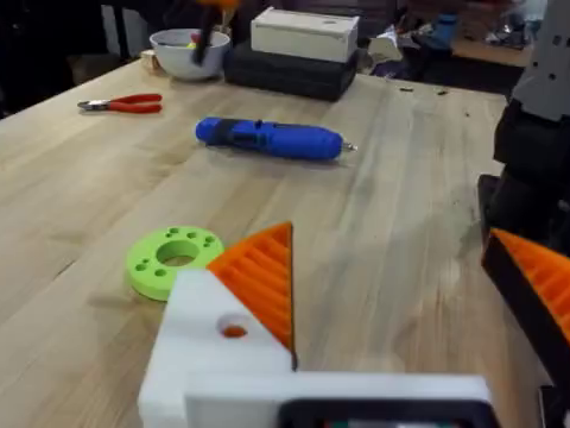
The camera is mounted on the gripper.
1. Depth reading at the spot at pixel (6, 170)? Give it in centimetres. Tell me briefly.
Looks like 54.2 cm.
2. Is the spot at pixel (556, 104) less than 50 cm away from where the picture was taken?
Yep
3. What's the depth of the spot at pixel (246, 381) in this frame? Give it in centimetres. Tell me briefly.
I'd estimate 11.1 cm.
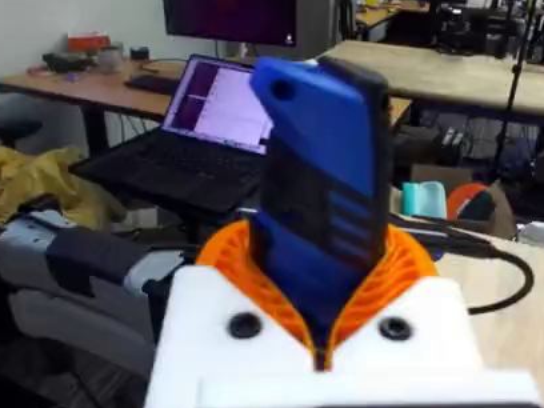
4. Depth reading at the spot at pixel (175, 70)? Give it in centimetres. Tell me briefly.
Looks like 203.9 cm.
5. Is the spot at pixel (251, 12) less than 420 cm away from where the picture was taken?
Yep
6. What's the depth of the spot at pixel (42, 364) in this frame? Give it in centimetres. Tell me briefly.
I'd estimate 166.9 cm.
